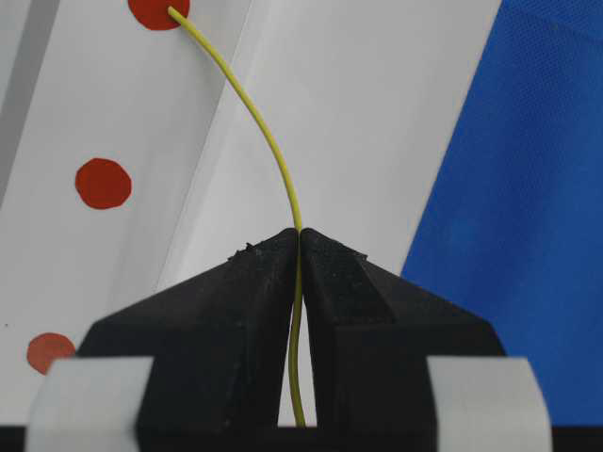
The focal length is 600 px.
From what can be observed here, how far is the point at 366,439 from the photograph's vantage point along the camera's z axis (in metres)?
0.063

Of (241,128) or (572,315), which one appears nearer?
(241,128)

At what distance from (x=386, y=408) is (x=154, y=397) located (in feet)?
0.082

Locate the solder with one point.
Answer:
[264, 132]

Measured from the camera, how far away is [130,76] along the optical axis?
0.188 meters

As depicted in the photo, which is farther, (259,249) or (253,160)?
(253,160)

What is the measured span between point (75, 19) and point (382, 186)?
0.118 metres

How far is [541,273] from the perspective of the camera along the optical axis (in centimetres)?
24.9

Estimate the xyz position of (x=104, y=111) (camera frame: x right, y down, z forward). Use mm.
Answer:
(-59, -35, 189)

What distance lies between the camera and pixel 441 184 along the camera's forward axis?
236 millimetres

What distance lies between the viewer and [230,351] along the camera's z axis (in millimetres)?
71

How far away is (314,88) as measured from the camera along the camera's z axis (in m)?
0.209

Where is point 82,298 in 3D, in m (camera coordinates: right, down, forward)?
(-0.069, 0.025, 0.200)

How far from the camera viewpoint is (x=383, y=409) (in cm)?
6.4

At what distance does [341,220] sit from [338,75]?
0.172ft

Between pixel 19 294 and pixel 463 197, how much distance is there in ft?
0.548

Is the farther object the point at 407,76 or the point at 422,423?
the point at 407,76

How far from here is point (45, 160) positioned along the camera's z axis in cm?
19.0
